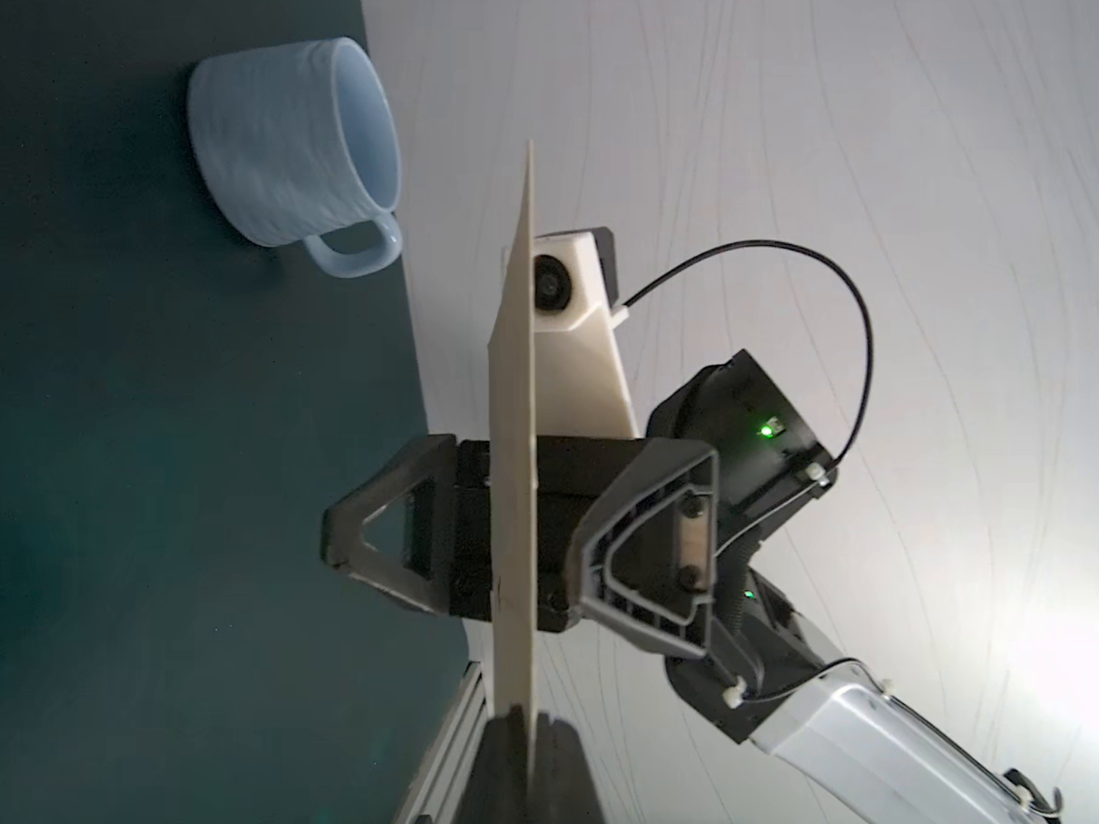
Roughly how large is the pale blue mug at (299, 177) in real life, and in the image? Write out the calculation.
Physical span ≈ 12.0 cm
Edges: (280, 45), (311, 257)
Span in pixels = √((311 − 280)² + (257 − 45)²) = 214 px
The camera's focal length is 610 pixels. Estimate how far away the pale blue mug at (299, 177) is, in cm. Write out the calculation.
Distance from the camera = focal length × physical span ÷ span in pixels = 610 × 12.0 ÷ 214 = 34.2 cm
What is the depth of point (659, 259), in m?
0.63
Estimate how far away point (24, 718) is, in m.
0.21
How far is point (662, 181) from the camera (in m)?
0.62
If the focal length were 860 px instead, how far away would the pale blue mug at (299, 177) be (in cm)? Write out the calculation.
Distance from the camera = focal length × physical span ÷ span in pixels = 860 × 12.0 ÷ 214 = 48.2 cm
